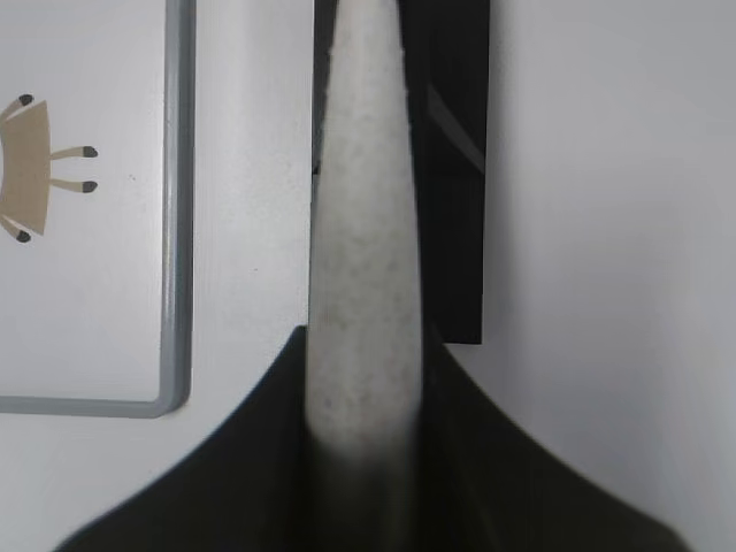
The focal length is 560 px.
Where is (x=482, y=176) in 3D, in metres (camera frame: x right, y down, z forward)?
(0.049, -0.034, 0.245)

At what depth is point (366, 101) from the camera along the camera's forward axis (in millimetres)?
87

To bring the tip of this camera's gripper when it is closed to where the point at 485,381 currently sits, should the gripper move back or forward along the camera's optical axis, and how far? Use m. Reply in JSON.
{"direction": "forward", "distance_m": 0.132}

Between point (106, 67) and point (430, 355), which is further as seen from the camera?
point (106, 67)

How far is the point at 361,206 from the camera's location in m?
0.086

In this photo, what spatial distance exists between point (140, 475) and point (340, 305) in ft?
0.749

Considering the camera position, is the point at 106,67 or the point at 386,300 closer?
the point at 386,300

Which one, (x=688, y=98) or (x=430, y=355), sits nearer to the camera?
(x=430, y=355)

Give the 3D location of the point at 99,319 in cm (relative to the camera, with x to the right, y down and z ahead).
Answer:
(-12.3, 2.9, 25.8)

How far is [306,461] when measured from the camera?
86 millimetres

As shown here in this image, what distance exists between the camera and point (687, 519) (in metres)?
0.249

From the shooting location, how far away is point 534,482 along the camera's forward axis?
0.067 metres

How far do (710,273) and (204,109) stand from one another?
233mm

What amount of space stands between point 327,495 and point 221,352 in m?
0.187

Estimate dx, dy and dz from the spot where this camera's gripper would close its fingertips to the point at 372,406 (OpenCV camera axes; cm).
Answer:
(0.1, -0.3, -3.8)

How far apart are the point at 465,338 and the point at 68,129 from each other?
0.201 metres

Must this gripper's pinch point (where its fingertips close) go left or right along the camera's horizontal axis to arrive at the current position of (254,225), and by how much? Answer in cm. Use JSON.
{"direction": "left", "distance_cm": 5.2}

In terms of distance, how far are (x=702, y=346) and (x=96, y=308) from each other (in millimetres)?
269

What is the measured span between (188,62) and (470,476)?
0.239 metres

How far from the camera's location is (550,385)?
9.88 inches

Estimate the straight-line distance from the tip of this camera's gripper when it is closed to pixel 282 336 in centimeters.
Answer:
14.3

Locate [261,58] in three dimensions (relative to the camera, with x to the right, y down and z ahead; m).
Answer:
(-0.049, -0.088, 0.254)

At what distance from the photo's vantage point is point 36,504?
269 millimetres

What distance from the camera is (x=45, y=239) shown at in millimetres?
259

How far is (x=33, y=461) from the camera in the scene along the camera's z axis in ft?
0.879
